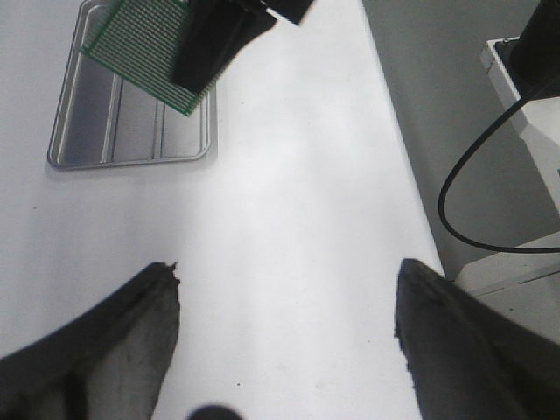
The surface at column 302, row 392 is 0 centimeters above the table.
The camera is 33 centimeters above the table.
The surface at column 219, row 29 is 15 centimeters above the table.
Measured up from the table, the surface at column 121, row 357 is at 25 centimeters.
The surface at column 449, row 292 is 24 centimeters above the table.
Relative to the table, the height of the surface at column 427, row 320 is 23 centimeters.
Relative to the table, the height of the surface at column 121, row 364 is 24 centimeters.
